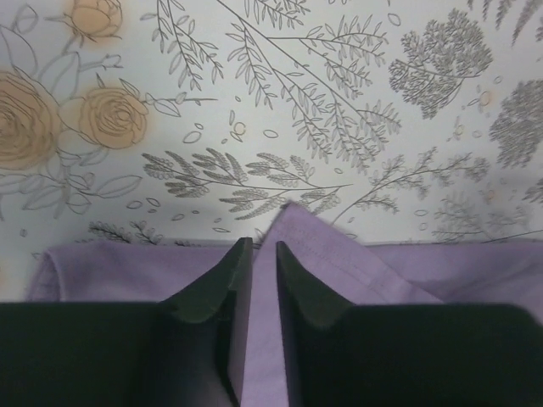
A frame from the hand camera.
What's the camera's distance to the spot at pixel (279, 81) in cm? A rough figure will do. Digits only.
Answer:
16
What's the camera's distance to the spot at pixel (335, 58) in cm? A rough figure will do. Digits only.
Answer:
17
What's the camera's distance to the spot at pixel (302, 72) in cm? A rough figure will do. Digits only.
Answer:
16
What's the camera's distance to the spot at pixel (533, 130) in cm? A rough figure will do. Digits only.
Answer:
24
What's the camera's distance to the spot at pixel (417, 325) in cm? A rough figure will do. Digits only.
Answer:
3
What's the camera's distance to the spot at pixel (398, 44) in cm? A rough figure will do. Digits only.
Answer:
18
